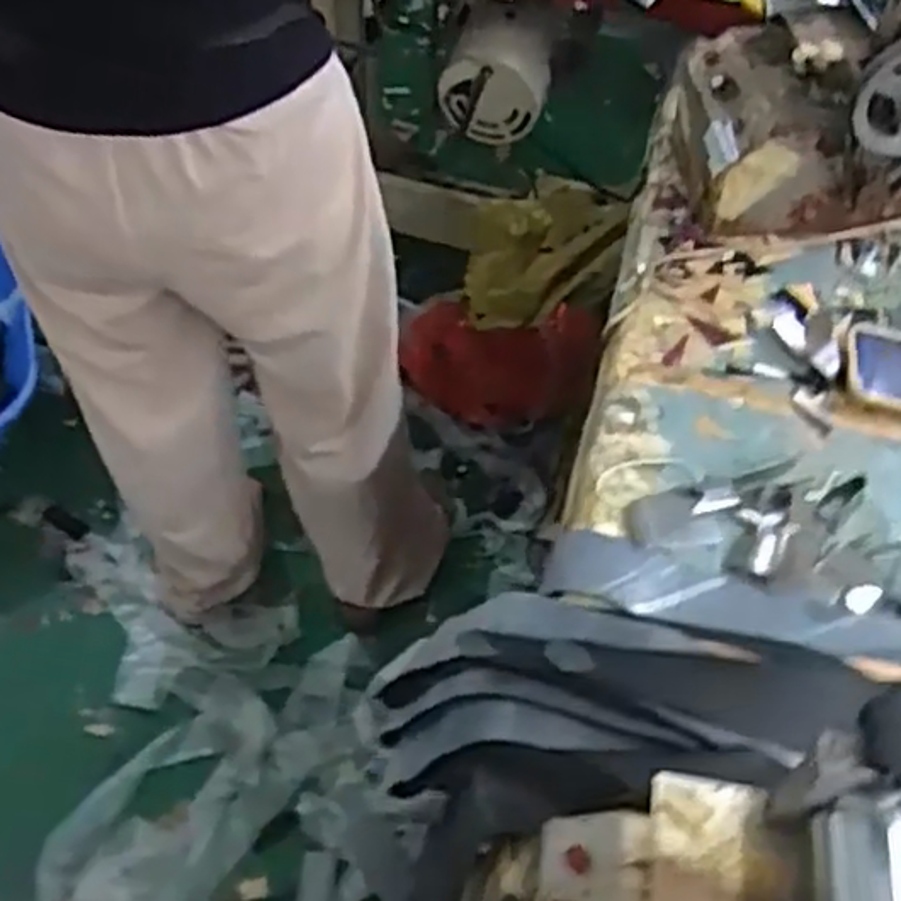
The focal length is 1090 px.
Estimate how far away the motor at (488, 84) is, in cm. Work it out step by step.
Endpoints: (494, 2), (494, 148)
Actual size ≈ 18.6 cm
Apparent size = 148 − 2 = 146 px
Depth = focal length × actual size ÷ apparent size = 1090 × 18.6 ÷ 146 = 138.9 cm
